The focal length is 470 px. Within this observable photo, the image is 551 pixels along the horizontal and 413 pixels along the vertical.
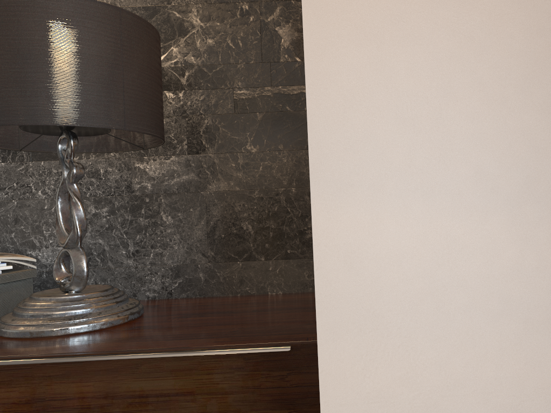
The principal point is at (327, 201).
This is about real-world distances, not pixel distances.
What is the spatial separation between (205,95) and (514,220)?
1.33 metres

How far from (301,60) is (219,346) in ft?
3.82

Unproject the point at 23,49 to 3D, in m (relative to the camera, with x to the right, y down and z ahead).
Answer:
(-0.79, -0.40, 1.23)

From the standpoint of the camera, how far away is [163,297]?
6.03 ft

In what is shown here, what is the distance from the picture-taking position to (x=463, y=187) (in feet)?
3.00

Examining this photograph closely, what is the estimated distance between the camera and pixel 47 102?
125 centimetres

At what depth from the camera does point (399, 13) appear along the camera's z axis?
91 cm

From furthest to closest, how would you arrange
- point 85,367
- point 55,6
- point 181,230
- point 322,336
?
1. point 181,230
2. point 55,6
3. point 85,367
4. point 322,336

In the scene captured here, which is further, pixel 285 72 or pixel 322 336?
pixel 285 72

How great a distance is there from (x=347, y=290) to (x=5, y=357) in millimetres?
876

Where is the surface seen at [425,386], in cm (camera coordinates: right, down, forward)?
(19, 35, 90)

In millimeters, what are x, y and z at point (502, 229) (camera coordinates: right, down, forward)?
(341, 54, 920)

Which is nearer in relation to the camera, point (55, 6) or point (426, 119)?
point (426, 119)

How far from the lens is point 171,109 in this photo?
6.07 feet

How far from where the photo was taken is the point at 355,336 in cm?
89

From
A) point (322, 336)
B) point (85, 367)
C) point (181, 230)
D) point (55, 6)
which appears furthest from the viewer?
point (181, 230)

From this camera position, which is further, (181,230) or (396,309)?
(181,230)

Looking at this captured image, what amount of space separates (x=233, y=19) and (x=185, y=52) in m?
0.23

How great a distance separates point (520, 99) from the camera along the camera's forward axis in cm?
93

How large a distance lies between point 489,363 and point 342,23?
28.0 inches

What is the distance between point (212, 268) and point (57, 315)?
0.59 metres

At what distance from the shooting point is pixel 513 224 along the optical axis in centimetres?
92

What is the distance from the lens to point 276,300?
5.60ft
